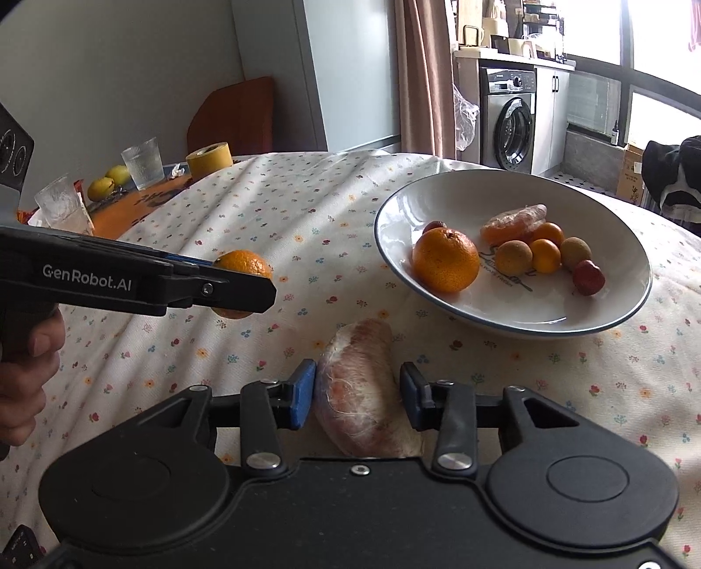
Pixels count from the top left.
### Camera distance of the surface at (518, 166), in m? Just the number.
1.653

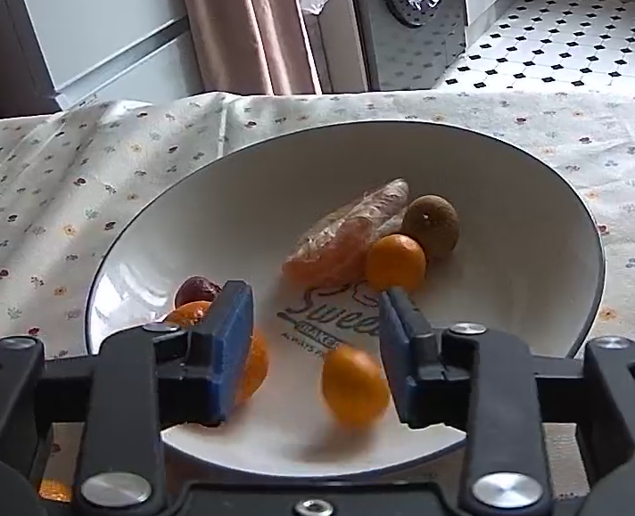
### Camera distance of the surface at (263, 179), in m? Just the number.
0.332

